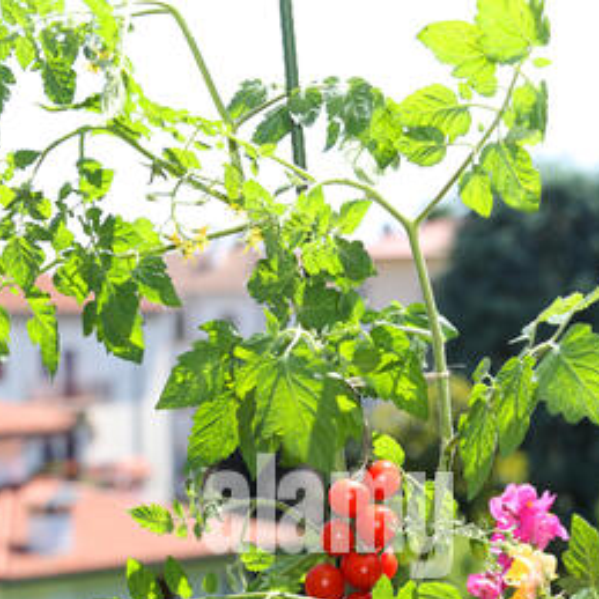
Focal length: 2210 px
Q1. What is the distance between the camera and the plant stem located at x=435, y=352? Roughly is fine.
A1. 6 ft

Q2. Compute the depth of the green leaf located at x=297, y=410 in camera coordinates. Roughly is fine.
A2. 5 ft

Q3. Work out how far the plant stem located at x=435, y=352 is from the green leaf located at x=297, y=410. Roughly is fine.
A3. 1 ft

